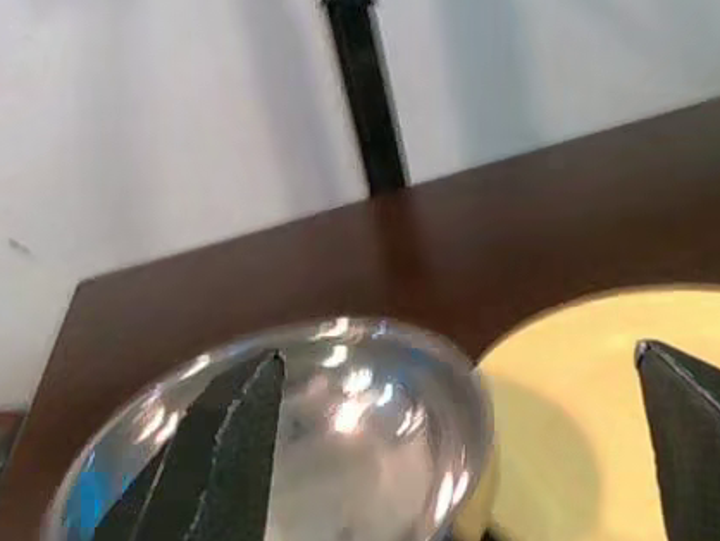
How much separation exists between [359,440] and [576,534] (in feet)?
0.33

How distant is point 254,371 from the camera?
10.2 cm

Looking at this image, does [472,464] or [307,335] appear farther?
[307,335]

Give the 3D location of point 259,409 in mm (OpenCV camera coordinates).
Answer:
(-14, 20, 101)

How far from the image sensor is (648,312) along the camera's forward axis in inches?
14.56

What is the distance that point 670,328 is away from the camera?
0.36 metres

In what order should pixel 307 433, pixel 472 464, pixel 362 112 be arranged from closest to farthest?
pixel 472 464 → pixel 307 433 → pixel 362 112

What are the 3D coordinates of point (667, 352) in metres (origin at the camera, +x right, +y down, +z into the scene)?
(0.045, 0.012, 0.099)

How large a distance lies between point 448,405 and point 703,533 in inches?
8.02

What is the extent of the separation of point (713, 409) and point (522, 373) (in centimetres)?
26.5

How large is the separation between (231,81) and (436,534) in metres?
0.77

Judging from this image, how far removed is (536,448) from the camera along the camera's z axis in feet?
0.97

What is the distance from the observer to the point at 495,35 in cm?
94.4

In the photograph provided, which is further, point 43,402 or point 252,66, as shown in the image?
point 252,66

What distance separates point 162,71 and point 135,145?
99mm

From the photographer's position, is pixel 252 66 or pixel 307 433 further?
pixel 252 66

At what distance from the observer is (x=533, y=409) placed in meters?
0.32

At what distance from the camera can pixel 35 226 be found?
90.9 cm

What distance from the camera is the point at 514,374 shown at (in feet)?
1.12

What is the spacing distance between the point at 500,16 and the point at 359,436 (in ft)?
2.54

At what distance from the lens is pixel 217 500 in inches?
3.15

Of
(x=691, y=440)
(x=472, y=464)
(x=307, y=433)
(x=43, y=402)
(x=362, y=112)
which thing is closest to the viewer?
(x=691, y=440)

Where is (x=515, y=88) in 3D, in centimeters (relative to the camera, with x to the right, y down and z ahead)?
(22.0, -25.7, 98.0)
